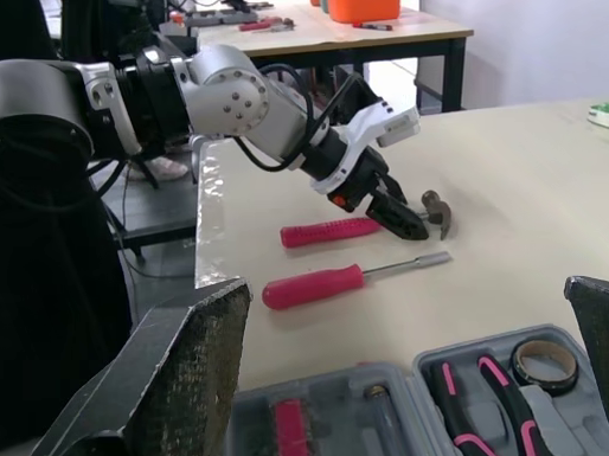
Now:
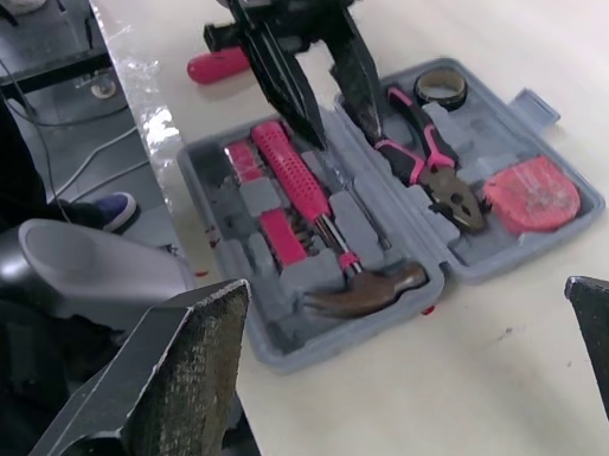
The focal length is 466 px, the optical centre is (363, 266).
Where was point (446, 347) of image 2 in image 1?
out of view
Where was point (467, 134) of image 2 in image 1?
[578, 441]
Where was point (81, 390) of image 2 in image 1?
on the gripper
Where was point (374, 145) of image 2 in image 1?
[455, 438]
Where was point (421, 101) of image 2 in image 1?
[519, 379]
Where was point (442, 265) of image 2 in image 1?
out of view
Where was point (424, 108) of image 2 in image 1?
[523, 391]
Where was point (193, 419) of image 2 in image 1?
on the gripper
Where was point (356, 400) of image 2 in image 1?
out of view
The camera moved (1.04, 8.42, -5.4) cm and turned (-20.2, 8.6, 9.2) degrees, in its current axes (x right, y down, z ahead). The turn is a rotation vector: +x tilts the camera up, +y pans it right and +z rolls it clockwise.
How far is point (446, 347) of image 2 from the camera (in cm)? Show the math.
Same point in image 1: out of view, so can't triangulate
Depth ≈ 27.1 cm
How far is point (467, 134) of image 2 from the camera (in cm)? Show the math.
Same point in image 1: (578, 441)
Lens distortion: small
Corrected for the turn = (578, 441) rotated by (20.2, -8.6, -9.2) degrees = (499, 238)
Parallax in y = 238 - 134 = 104 px
Pixels from centre = 238 - 266 = -28 px
Depth = (focal length × move down - pixels from centre × move ahead) / parallax = (466 × 8.42 - (-28) × (-5.4)) / 104 = (3923.72 - 151.2) / 104 = 3772.52 / 104 = 36.3 cm
